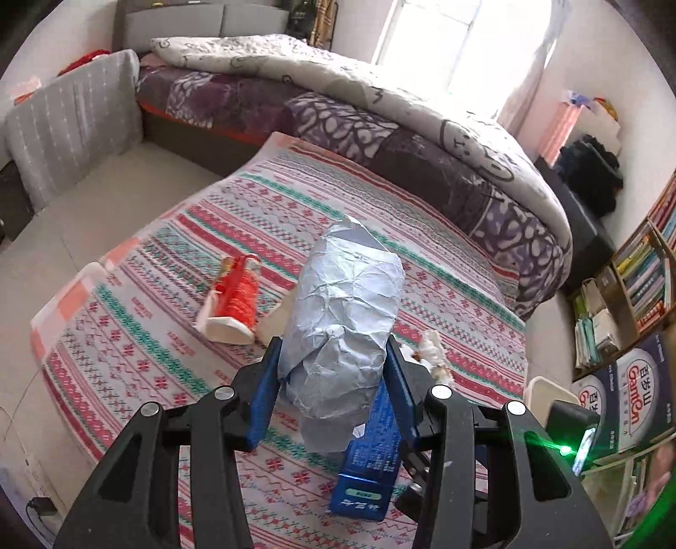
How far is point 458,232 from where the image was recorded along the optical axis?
19.50 inches

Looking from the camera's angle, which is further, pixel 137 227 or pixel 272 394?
pixel 137 227

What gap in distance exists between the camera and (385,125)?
0.533 metres

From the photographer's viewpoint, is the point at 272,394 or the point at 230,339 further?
the point at 230,339

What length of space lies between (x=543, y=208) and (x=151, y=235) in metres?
0.795

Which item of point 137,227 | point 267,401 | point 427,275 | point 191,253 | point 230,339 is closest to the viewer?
point 267,401

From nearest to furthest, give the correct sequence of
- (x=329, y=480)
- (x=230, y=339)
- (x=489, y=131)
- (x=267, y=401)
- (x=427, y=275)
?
(x=267, y=401) < (x=329, y=480) < (x=230, y=339) < (x=427, y=275) < (x=489, y=131)

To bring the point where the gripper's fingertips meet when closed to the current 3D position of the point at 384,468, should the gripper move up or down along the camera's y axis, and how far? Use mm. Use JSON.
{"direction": "down", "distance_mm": 135}

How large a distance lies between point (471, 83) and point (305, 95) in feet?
7.045

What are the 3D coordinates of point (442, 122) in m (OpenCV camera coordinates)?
(0.260, -0.376, 0.501)

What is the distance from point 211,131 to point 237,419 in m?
0.868

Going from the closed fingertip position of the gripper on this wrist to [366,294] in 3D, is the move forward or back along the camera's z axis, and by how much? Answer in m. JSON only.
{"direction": "back", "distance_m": 0.029}

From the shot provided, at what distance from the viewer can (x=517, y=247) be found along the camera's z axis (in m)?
0.469

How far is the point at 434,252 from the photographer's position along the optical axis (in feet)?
1.379

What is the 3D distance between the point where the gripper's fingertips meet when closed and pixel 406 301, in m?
0.244

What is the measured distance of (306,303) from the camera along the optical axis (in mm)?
99

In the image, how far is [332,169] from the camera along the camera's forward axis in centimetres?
50.3

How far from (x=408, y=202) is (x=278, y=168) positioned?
0.867ft

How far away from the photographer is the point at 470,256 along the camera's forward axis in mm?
455

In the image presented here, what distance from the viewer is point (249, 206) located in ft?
1.254

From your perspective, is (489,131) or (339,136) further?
(489,131)

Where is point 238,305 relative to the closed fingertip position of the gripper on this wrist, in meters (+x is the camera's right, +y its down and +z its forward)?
(-0.094, -0.009, 0.115)

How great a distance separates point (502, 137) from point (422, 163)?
958 millimetres

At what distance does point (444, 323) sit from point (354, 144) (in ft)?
1.377

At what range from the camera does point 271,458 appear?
20.2cm

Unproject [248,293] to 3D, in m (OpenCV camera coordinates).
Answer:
(-0.088, 0.014, 0.260)

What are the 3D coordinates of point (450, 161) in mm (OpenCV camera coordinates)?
(261, -265, 496)
